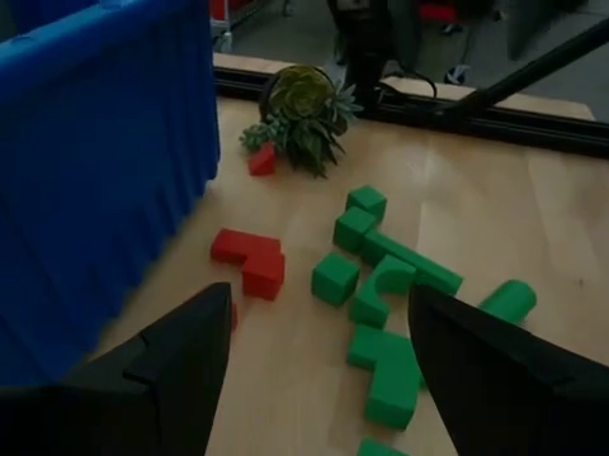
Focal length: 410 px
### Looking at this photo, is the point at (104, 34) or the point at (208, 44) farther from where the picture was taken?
The point at (208, 44) is the more distant one.

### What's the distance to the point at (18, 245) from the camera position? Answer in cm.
That's 20 centimeters.

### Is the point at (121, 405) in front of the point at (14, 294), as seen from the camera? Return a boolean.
true

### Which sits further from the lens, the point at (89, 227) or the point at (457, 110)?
The more distant is the point at (457, 110).

